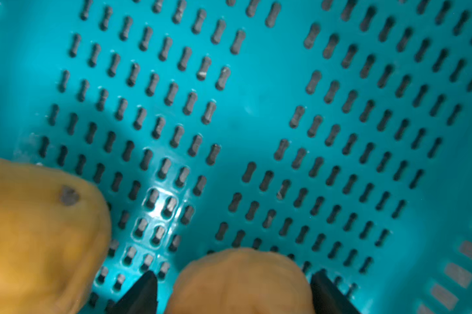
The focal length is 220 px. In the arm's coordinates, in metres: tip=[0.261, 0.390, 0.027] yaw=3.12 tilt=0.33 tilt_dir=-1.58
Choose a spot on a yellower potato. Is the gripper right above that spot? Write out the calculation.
Yellower potato: at (10, 247)
Spot straight below the gripper: (238, 281)
Gap right in the picture: about -0.065 m
Gap up in the picture: about 0.031 m
Picture right, in the arm's axes = (cos(yaw), sin(yaw)) = (cos(3.12), sin(3.12)) = (-1.000, 0.022)
Picture up, in the arm's axes = (-sin(yaw), cos(yaw)) = (-0.022, -1.000)
Move = gap right * picture right + gap up * picture up = -0.065 * (-1.000, 0.022) + 0.031 * (-0.022, -1.000) = (0.064, -0.032) m
Goal = tip + move = (0.261, 0.390) + (0.064, -0.032) = (0.325, 0.358) m
Distance to move = sqrt(0.064^2 + (-0.032)^2) = 0.072 m
Lined up (within 0.02 m)? 0.072 >= 0.02, so no
